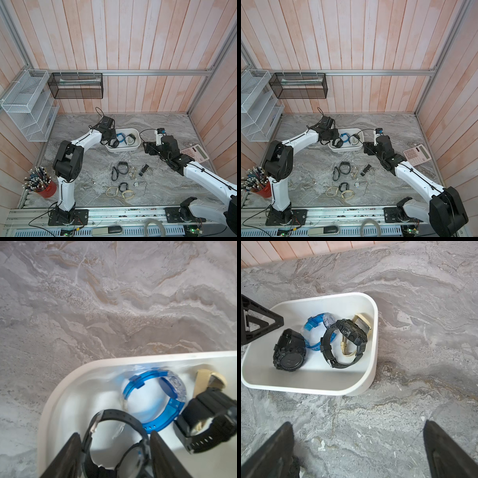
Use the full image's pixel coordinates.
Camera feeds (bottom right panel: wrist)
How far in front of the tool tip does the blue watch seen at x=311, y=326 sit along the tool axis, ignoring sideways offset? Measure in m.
0.259 m from the fingertips.
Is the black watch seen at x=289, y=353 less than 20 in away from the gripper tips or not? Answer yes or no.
Yes
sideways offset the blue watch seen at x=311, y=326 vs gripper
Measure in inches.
Looks like 4.2 in to the left.
